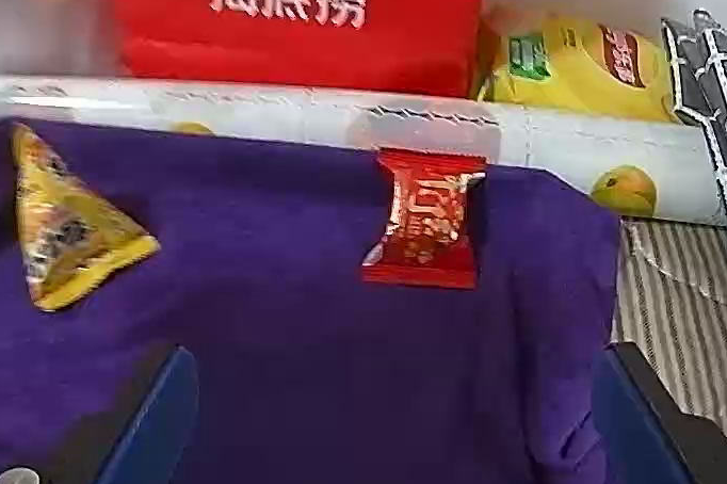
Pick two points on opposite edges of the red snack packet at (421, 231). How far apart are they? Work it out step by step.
Actual span ≈ 6.7 cm
Opposite edges: (417, 284), (429, 153)
Span in the image = √((429 - 417)² + (284 - 153)²) = 132 px
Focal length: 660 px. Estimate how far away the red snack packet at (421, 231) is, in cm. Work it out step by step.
Depth = focal length × actual span / span in the image = 660 × 6.7 / 132 = 33.5 cm
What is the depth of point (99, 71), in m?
0.424
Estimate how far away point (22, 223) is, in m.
0.290
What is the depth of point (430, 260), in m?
0.325
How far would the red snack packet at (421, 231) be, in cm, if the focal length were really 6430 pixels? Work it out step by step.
Depth = focal length × actual span / span in the image = 6430 × 6.7 / 132 = 326.4 cm
